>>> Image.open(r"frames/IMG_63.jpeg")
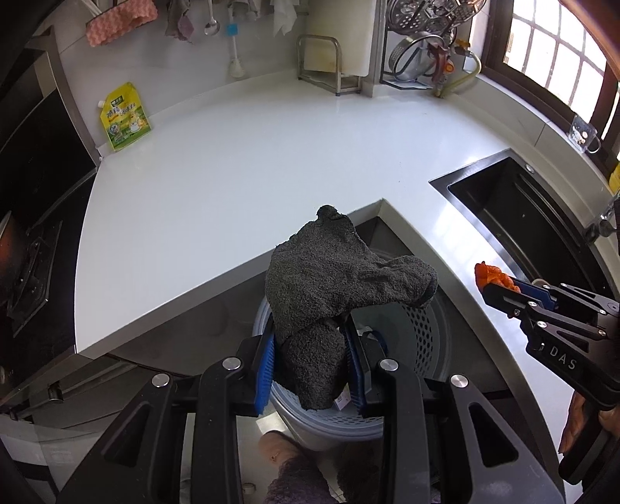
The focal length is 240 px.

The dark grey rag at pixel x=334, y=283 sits 0.10 metres from the camera.
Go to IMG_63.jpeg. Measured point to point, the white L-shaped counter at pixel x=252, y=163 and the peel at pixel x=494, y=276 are 0.36 metres apart.
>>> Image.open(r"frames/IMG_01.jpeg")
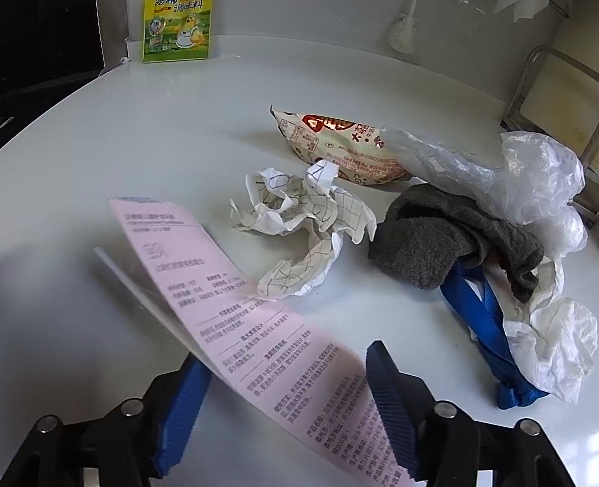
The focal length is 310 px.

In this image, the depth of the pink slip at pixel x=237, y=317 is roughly 0.12 metres.
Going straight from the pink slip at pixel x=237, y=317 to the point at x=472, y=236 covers 0.12 metres.
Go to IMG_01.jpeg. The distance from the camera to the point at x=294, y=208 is 0.14 metres.
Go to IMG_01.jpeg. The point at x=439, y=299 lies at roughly 0.15 metres from the camera.
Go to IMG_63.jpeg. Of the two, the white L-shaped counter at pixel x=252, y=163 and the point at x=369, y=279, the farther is the white L-shaped counter at pixel x=252, y=163.
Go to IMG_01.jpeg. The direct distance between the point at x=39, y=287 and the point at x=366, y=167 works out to 0.22 metres.
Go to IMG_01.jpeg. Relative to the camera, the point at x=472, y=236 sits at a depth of 0.14 metres.
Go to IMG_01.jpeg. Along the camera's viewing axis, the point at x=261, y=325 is 0.12 metres out.
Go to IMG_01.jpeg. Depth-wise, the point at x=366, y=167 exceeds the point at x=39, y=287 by 0.08 metres.
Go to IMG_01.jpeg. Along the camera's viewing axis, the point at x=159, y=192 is 0.19 metres out.
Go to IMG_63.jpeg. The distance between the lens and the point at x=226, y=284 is 0.27 metres.
